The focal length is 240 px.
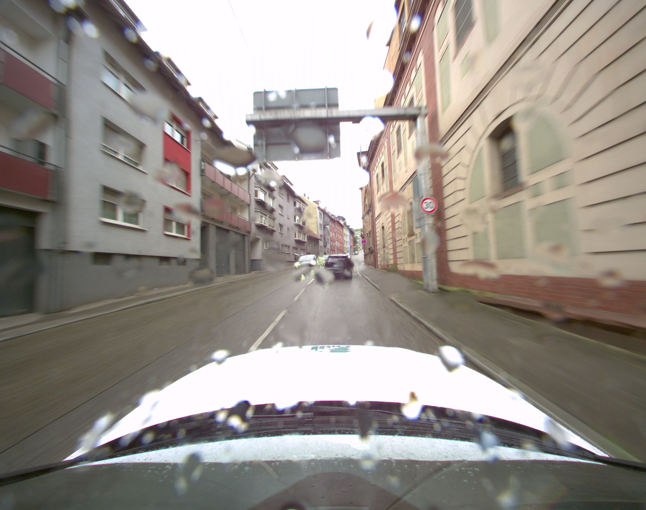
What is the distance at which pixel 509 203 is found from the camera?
5434 millimetres

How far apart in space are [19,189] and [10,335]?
392cm

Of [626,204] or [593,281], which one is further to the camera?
[593,281]

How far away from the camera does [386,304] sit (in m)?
7.35

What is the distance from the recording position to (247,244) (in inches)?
953

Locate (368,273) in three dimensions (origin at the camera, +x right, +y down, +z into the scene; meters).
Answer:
(3.01, 1.41, 17.72)

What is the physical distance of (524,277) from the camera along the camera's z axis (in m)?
5.06

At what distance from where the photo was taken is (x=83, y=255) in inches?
341

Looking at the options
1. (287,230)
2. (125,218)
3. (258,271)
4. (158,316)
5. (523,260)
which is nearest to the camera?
(523,260)

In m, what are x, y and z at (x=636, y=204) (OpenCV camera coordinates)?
(4.03, -0.63, 3.15)

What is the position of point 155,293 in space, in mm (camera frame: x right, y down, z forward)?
(-8208, 1867, 11563)

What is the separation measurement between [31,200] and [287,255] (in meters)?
30.3

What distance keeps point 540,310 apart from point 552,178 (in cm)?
245

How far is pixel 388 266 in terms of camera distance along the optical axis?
58.3 ft

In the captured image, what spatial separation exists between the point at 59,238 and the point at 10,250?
3.41 ft

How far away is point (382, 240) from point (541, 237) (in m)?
15.2

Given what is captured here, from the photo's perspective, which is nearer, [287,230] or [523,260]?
[523,260]

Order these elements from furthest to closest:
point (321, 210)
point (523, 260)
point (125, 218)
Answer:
1. point (321, 210)
2. point (125, 218)
3. point (523, 260)

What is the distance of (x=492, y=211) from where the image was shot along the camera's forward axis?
19.7 ft

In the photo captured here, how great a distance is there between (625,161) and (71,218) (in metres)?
13.6

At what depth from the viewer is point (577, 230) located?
3940mm

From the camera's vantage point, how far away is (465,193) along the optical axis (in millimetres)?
7173

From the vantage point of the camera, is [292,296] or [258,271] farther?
[258,271]
